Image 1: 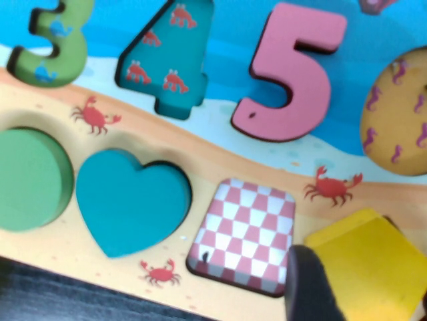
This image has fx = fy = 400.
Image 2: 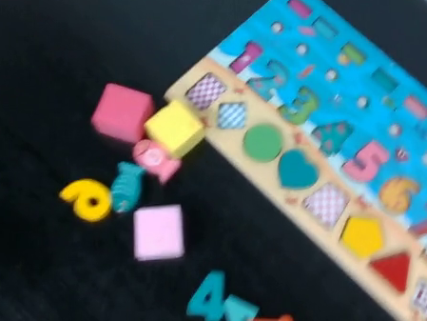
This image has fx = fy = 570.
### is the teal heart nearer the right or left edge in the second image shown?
right

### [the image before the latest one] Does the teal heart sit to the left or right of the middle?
left

